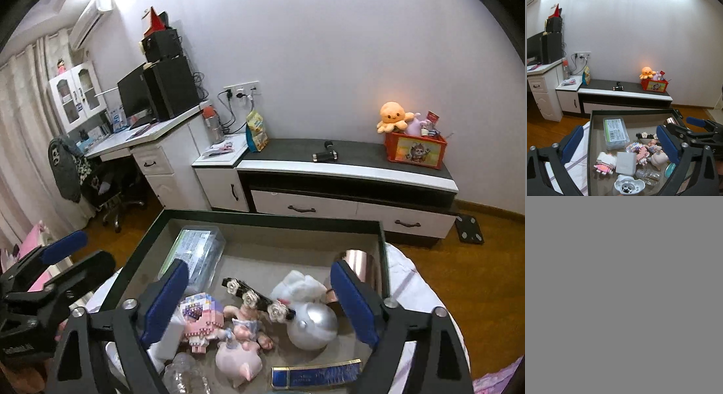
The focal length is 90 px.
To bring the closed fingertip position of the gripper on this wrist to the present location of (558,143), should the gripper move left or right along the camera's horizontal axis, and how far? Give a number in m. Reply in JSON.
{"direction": "left", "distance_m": 0.052}

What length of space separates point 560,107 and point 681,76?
1.92m

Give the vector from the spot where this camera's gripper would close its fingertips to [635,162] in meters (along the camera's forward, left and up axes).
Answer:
(0.035, -0.032, -0.101)

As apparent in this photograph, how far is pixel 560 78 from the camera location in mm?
963

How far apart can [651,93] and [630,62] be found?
49.3cm

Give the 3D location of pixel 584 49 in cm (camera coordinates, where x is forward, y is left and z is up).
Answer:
(101.2, 52.2, 63.3)

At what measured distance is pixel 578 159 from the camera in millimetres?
167

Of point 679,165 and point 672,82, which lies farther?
point 672,82

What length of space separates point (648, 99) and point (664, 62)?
64.3cm

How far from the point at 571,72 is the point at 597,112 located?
1.19 metres

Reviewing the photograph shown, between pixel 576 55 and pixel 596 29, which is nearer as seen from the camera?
pixel 596 29

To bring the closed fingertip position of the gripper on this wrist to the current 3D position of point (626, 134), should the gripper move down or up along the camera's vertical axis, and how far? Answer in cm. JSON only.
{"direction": "down", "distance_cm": 5.5}

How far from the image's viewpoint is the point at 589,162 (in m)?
0.14

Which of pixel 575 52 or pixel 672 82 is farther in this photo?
pixel 672 82

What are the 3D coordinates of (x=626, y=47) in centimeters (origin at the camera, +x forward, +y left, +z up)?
(106.4, -2.2, 63.8)

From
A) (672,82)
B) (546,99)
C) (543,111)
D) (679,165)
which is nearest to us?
(679,165)

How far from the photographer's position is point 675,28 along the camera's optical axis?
0.91 meters

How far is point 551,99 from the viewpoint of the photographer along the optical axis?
0.80 metres

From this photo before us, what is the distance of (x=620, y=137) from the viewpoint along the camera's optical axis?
8.28 inches

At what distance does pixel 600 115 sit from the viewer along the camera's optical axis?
0.833ft

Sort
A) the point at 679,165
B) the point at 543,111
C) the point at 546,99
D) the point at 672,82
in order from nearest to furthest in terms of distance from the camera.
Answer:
the point at 679,165 → the point at 546,99 → the point at 543,111 → the point at 672,82

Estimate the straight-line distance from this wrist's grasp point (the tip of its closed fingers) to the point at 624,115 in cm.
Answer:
14.3

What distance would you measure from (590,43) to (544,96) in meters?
0.84

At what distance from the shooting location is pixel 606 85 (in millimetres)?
1137

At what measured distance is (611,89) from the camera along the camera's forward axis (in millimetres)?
1076

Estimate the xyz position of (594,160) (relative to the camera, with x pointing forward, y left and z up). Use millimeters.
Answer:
(173, 69, -146)

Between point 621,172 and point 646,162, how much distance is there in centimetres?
6.1
